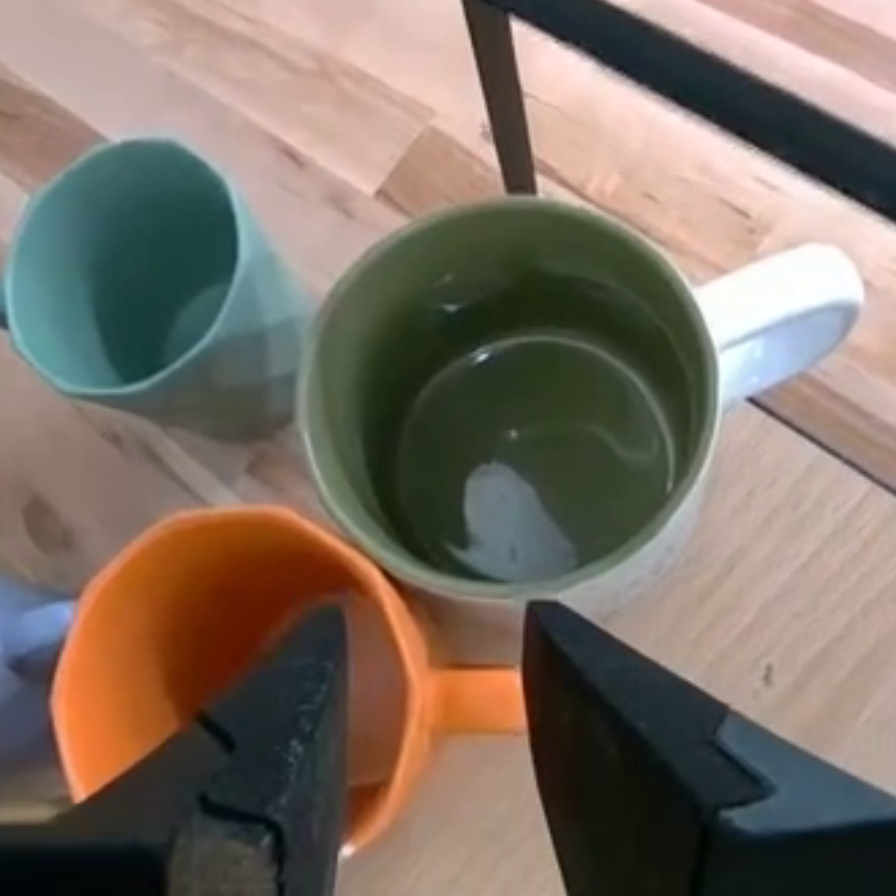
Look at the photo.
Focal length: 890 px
For someone facing the camera, would it be right to tell them the orange mug at (211, 584) is on their left compared to the white handle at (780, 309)? no
If someone who confuses left with right were asked to point at the object on the right here, which would they point at, the white handle or the green mug at (151, 306)? the green mug
Ranking the objects by how close they appear to the image's bottom edge, closest first, does the orange mug at (211, 584) rank above the green mug at (151, 306)? yes
